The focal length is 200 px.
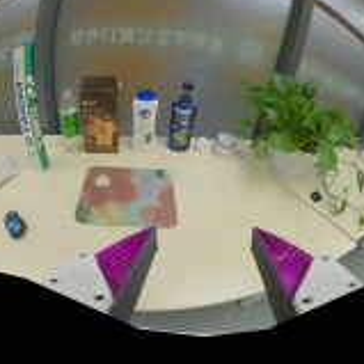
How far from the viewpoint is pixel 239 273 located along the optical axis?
394 mm

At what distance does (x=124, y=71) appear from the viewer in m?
0.649

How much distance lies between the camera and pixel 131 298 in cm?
9.5

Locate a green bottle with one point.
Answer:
[71, 118]

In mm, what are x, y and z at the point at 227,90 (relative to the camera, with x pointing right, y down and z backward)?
(185, -377, -752)

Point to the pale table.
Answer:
(211, 209)

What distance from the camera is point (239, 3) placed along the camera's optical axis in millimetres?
491

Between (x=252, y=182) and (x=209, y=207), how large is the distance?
0.198m

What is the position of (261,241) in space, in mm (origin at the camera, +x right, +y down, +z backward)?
(56, 44, -132)

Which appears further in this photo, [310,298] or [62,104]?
[62,104]

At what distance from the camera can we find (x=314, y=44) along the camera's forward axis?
0.600 m

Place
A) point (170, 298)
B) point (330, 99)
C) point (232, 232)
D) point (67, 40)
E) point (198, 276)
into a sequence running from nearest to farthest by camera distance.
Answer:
point (170, 298) < point (198, 276) < point (232, 232) < point (67, 40) < point (330, 99)

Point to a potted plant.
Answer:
(298,124)

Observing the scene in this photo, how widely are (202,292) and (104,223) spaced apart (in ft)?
0.870

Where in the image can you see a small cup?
(227, 140)

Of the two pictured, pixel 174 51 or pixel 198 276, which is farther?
pixel 174 51

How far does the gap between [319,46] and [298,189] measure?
0.691 meters

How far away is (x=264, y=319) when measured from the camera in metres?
0.885

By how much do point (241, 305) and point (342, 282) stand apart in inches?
44.44

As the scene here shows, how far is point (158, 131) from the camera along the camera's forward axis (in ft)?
2.793

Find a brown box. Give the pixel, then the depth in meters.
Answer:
(102, 113), 0.535 meters

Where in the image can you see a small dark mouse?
(15, 225)

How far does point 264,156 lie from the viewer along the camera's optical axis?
0.750m
